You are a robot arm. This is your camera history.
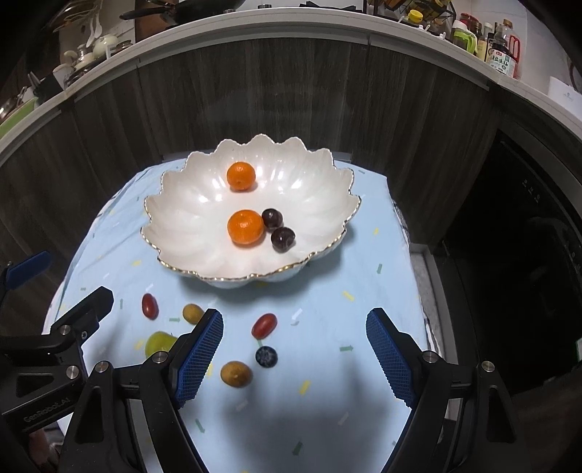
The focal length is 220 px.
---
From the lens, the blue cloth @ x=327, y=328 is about 23 cm away.
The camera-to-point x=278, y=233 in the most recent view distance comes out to 27 cm.
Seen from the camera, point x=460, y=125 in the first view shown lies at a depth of 42 cm.
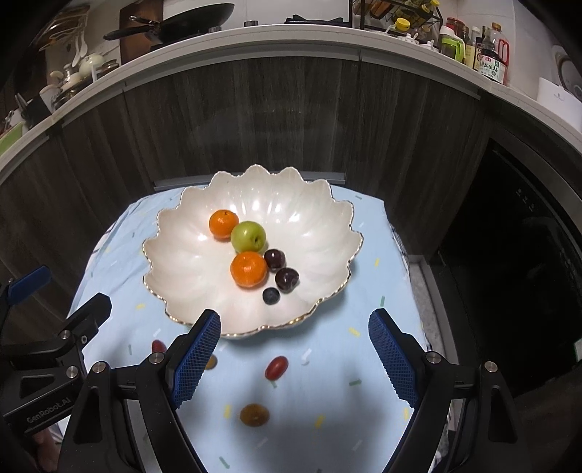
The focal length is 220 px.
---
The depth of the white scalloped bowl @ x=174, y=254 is 30 cm.
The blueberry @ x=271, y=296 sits 27 cm from the camera.
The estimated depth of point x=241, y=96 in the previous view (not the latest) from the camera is 45 cm.
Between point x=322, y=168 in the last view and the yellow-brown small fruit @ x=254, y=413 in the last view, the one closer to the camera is the yellow-brown small fruit @ x=254, y=413 in the last view.
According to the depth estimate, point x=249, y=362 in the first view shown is 20 cm from the camera.
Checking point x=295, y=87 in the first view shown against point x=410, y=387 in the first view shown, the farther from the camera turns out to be point x=295, y=87 in the first view shown.
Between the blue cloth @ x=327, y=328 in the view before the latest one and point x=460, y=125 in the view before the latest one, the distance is 64 cm.
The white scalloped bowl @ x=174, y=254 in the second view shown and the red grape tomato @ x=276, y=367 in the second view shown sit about 21 cm from each other.
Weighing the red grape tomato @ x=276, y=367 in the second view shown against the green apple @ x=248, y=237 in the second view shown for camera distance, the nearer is the red grape tomato.
